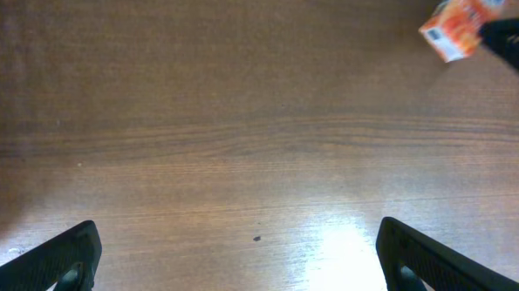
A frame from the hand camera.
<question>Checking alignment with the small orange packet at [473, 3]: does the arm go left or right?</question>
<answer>The side of the gripper that the small orange packet at [473, 3] is on is the right.</answer>
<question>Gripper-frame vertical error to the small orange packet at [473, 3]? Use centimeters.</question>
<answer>For the arm to point straight at the small orange packet at [473, 3], its up/down shift in the end effector's frame is 6.6cm up.</answer>
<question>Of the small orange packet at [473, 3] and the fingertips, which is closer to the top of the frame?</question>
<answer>The small orange packet at [473, 3] is closer to the top edge than the fingertips.</answer>
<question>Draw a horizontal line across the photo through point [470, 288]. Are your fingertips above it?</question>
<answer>Yes.</answer>
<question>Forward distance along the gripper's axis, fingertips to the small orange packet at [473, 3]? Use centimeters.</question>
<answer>Depth-wise, along the approach, the small orange packet at [473, 3] lies in front of the fingers by 26.3cm.</answer>
